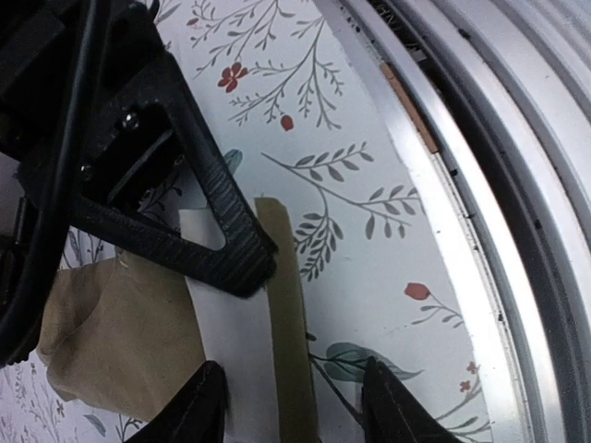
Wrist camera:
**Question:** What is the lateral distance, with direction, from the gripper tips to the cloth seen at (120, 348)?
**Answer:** 81 millimeters left

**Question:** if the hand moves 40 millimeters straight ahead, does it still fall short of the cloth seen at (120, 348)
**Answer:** No

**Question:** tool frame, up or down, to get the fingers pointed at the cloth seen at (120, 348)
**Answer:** Down

